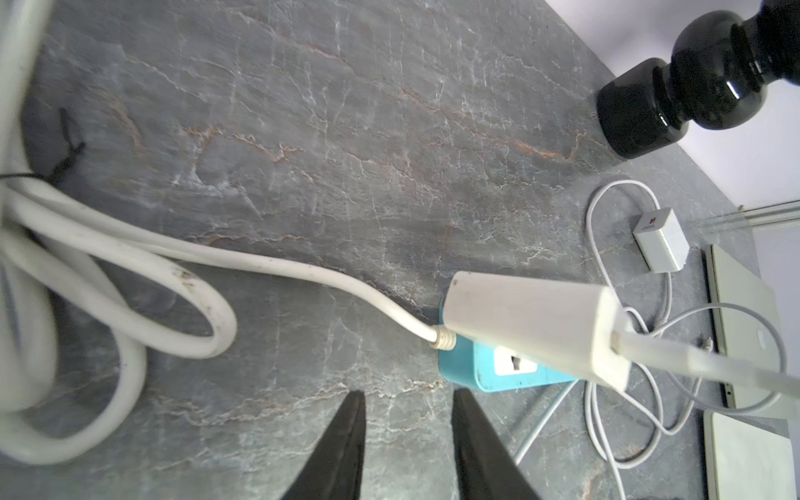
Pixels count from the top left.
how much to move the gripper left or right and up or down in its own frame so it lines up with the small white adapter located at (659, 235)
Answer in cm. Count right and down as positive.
(27.3, 3.7)
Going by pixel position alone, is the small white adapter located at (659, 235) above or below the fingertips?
above
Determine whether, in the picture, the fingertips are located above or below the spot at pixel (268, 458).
above
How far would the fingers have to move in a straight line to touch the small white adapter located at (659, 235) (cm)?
34.6
